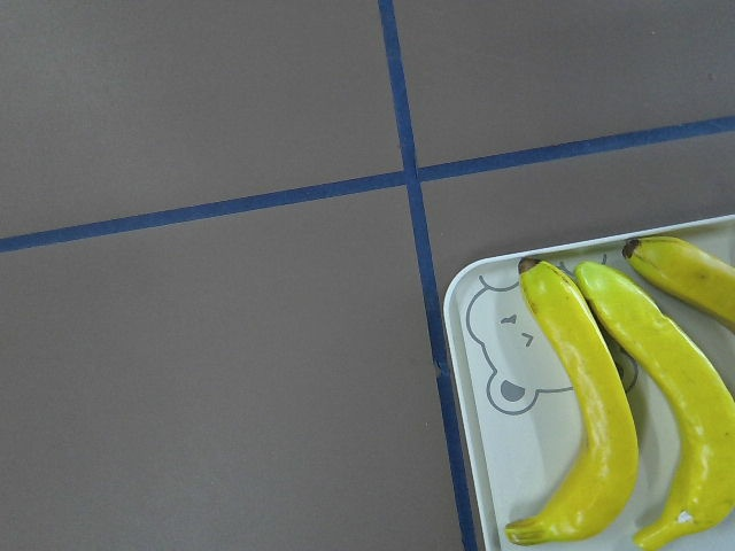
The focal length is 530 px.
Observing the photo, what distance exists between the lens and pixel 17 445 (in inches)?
15.49

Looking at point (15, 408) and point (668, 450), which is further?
point (15, 408)

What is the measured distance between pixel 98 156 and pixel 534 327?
331mm

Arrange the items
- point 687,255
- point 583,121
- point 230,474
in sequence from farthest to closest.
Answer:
point 230,474 > point 583,121 > point 687,255

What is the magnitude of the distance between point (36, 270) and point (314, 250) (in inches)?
8.04

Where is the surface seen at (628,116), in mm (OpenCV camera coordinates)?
(175, -109, 358)

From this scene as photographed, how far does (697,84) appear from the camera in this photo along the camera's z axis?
0.354 m

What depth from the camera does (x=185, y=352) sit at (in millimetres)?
383

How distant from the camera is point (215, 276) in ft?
1.246

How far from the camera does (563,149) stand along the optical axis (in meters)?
0.362

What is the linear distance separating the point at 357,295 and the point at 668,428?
23.4 centimetres

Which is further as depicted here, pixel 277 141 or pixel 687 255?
pixel 277 141

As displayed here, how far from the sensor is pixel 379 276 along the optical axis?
0.373 m

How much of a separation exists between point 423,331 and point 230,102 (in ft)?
0.686

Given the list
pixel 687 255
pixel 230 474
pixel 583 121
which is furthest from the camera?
pixel 230 474

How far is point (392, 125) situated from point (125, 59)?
0.195m

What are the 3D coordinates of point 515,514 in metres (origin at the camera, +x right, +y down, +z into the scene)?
(0.102, 0.164, 0.371)

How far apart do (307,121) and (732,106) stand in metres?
0.286

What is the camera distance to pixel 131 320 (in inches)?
15.15

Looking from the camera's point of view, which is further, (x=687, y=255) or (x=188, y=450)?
(x=188, y=450)

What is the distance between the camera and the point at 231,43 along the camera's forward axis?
37.2cm

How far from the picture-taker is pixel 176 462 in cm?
38.7

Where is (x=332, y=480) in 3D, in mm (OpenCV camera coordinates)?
(-25, 144, 380)
